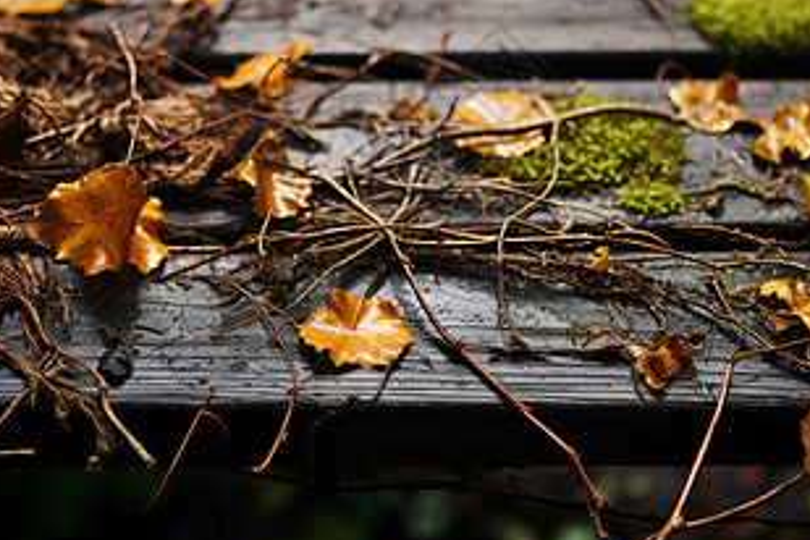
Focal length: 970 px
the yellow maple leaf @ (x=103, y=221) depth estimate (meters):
0.437
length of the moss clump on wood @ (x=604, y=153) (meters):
0.103
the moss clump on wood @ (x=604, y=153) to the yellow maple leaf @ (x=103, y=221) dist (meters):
0.246
